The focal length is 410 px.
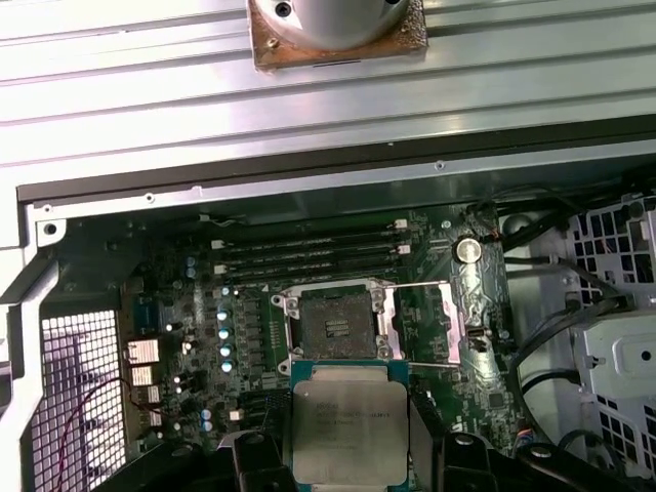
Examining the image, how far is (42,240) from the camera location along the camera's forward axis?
0.194 meters

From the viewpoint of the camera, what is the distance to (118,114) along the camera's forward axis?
1.198ft

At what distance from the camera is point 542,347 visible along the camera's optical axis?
0.343 metres

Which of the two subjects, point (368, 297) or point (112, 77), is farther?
point (112, 77)

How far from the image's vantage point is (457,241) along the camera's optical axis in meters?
0.334

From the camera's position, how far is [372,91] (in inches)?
14.41

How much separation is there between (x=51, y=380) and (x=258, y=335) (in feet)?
0.475

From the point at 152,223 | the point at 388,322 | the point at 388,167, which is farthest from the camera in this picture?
the point at 388,322

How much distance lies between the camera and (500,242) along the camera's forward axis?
33.8 cm

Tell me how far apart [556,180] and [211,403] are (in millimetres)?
312

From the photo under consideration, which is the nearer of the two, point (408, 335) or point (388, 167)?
point (388, 167)

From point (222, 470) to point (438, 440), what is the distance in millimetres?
59

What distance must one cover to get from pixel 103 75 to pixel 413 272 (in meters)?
0.329

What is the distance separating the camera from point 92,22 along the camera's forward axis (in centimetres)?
36.9

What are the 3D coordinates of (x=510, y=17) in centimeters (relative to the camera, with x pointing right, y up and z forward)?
(16.9, 21.3, 36.8)

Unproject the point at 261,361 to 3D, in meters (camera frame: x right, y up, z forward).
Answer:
(-0.052, -0.090, 0.331)

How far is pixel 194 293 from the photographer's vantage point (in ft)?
1.105
